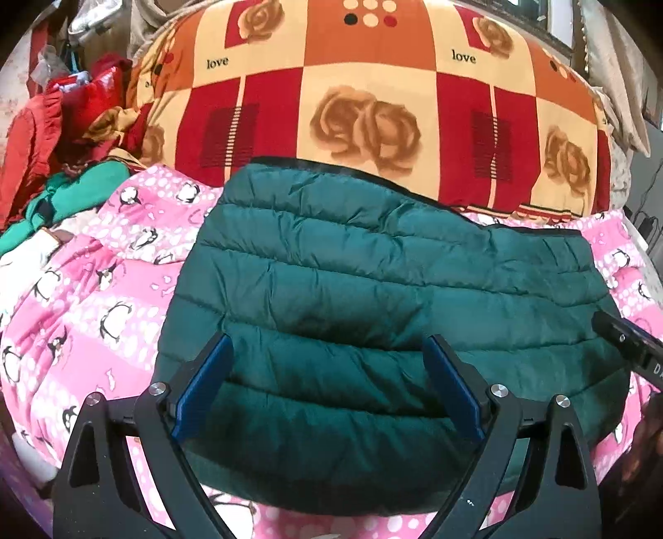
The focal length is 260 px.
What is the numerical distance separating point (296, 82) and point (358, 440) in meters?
0.538

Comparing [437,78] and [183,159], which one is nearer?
[437,78]

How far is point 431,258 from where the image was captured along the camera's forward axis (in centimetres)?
16.3

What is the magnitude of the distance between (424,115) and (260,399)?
49.5 cm

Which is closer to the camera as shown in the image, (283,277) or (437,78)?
(283,277)

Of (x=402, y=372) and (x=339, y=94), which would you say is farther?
(x=339, y=94)

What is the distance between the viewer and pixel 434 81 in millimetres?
359

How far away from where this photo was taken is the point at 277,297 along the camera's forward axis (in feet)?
0.487

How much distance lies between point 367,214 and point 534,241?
19.6 centimetres

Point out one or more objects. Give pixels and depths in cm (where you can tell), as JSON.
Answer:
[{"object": "dark green quilted puffer jacket", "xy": [373, 282], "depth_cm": 15.5}, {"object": "pink penguin blanket", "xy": [108, 299]}, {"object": "big rolled quilt", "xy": [373, 104], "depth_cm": 38.9}]

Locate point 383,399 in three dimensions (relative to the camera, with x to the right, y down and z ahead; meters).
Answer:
(0.028, 0.064, 0.115)

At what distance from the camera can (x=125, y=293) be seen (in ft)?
0.794

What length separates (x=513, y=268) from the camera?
0.169m

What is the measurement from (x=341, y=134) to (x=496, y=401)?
45.2cm

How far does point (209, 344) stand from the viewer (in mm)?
101

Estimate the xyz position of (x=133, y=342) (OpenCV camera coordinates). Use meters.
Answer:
(-0.199, 0.072, 0.198)

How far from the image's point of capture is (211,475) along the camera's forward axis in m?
0.091

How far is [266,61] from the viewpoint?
1.245 feet
